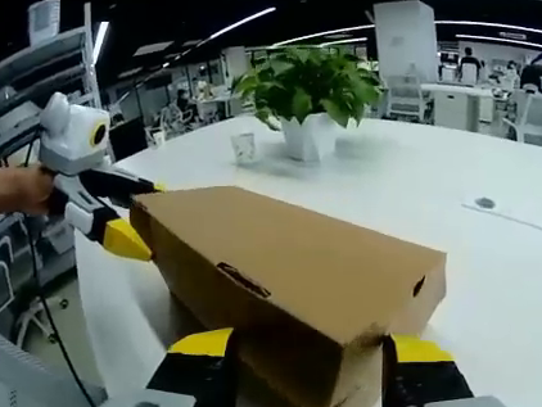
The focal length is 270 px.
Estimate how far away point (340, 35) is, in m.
5.14
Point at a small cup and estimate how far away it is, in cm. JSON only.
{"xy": [243, 144], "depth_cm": 73.7}
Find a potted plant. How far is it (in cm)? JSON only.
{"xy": [315, 89], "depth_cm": 59.4}
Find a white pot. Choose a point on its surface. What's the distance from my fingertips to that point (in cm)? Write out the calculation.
Where the fingertips would meet: pixel (331, 318), depth ~ 12.8 cm
White pot: pixel (310, 140), depth ~ 68.2 cm
Ahead = object depth - fingertip depth = 68.2 - 12.8 = 55.4 cm
Right of the fingertips ~ -0.7 cm
Down from the fingertips ~ -22.9 cm
Total distance = sqrt(ahead**2 + right**2 + down**2) = sqrt(55.4**2 + (-0.7)**2 + (-22.9)**2) = 60.0 cm
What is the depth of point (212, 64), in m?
5.67
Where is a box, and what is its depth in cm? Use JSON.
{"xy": [312, 285], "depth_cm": 11.6}
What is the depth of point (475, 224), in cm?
37.8
